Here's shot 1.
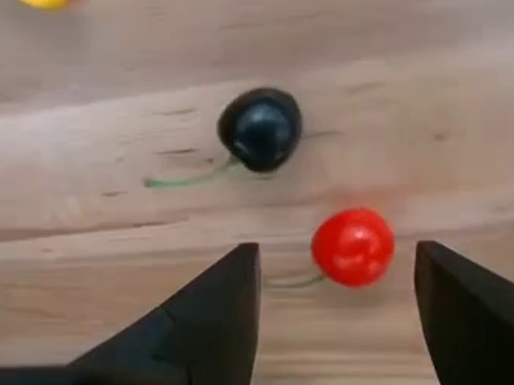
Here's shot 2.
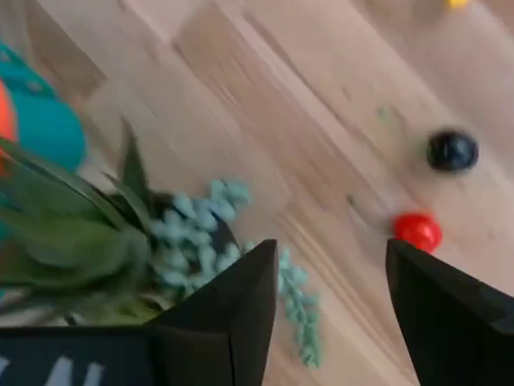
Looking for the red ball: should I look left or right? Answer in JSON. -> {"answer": "right"}
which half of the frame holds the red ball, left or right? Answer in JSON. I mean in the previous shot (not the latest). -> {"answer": "right"}
